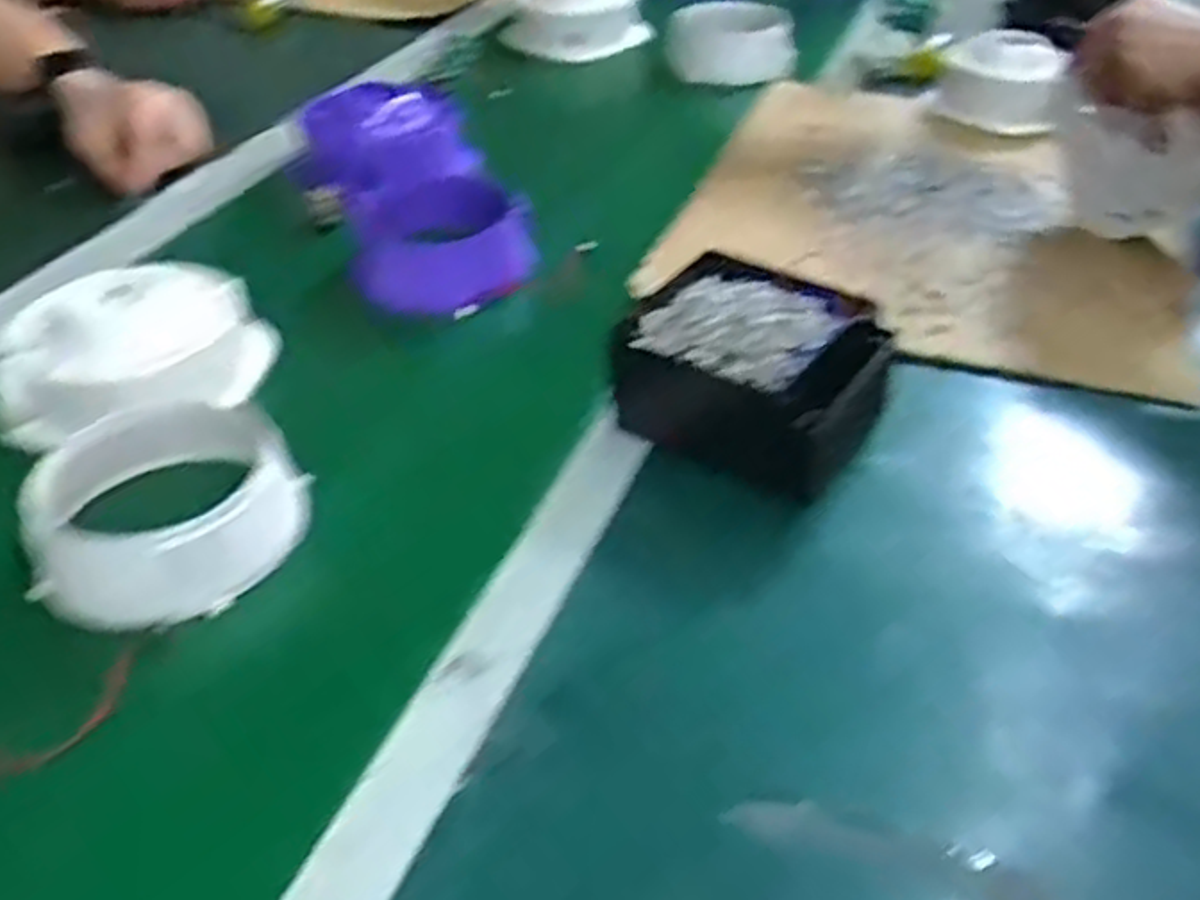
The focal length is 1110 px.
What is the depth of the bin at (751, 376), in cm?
66.2
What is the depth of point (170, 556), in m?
0.551
